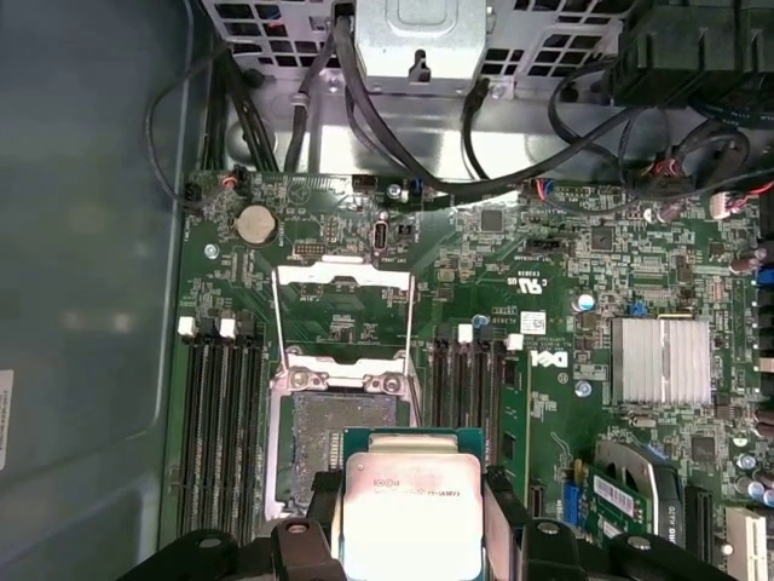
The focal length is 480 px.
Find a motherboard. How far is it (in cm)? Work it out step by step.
Location: (367, 301)
Endpoints: (174, 356), (759, 380)
Apparent span = √((759 − 174)² + (380 − 356)²) = 585 px
True span ≈ 30.0 cm
Distance = focal length × true span ÷ apparent span = 480 × 30.0 ÷ 585 = 24.6 cm
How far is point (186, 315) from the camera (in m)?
0.25
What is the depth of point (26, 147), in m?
0.14
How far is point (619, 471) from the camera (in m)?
0.20
